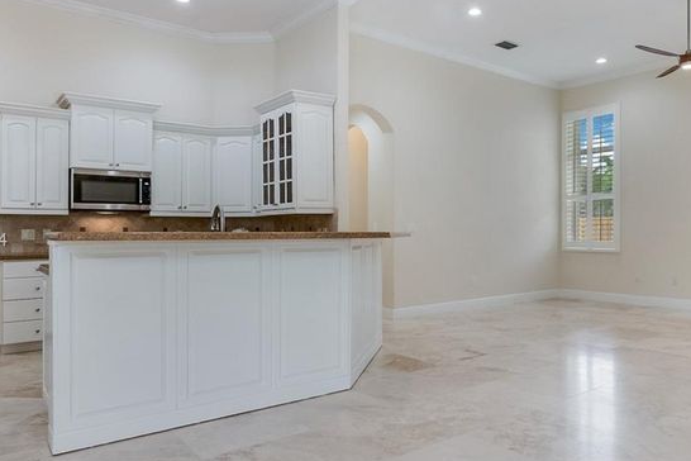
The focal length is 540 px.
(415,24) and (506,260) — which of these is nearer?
(415,24)

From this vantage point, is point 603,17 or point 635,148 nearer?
point 603,17

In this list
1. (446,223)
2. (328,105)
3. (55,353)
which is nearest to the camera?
(55,353)

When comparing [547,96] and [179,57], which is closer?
[179,57]

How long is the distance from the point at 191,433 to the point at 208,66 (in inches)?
193

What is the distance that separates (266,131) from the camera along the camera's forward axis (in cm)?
618

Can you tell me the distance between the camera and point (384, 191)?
276 inches

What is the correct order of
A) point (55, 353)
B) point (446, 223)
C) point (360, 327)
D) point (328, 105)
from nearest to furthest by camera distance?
point (55, 353)
point (360, 327)
point (328, 105)
point (446, 223)

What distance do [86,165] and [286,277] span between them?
3347mm

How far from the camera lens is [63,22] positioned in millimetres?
6128

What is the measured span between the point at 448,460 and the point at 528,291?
6.12 m

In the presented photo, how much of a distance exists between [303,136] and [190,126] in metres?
1.62

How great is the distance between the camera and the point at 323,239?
3.56 m

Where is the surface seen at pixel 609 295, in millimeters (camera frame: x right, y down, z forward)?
(4114, 1008, 7872)

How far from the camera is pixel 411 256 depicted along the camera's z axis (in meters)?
6.93

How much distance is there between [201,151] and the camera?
663cm

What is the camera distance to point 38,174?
19.0 ft

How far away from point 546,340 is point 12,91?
19.3ft

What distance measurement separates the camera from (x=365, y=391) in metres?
3.76

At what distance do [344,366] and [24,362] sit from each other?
2.93 metres

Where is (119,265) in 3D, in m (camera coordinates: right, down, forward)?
(-1.14, 0.19, 3.01)

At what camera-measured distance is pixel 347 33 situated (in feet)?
19.1

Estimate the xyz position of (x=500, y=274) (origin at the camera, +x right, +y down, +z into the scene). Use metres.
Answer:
(2.36, 0.66, 7.84)
